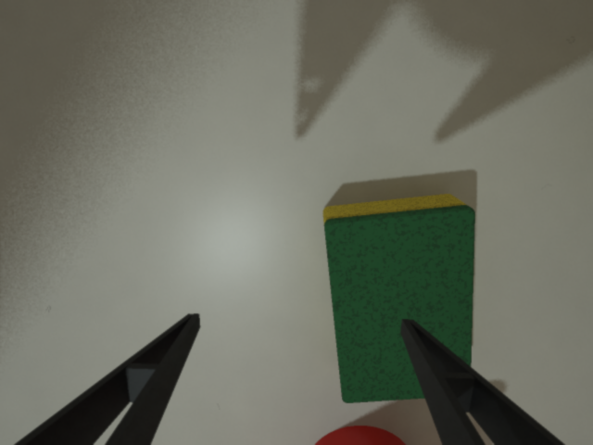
Laterally, the sponge at (x=397, y=283) lies away from the gripper tips by 0.04 m right.
The horizontal and vertical correction to target point (x=243, y=88) is 0.03 m left and 0.07 m up.
Relative to my fingers, point (x=247, y=3) is on my left.
The camera is separated from the sponge at (x=397, y=283) by 0.17 m.
The distance between the lens and point (x=247, y=3) is 0.16 m.
Point (x=267, y=131) lies at roughly 0.18 m from the camera.
In the gripper's forward direction, the gap from the tips to point (x=243, y=88) measures 0.09 m.
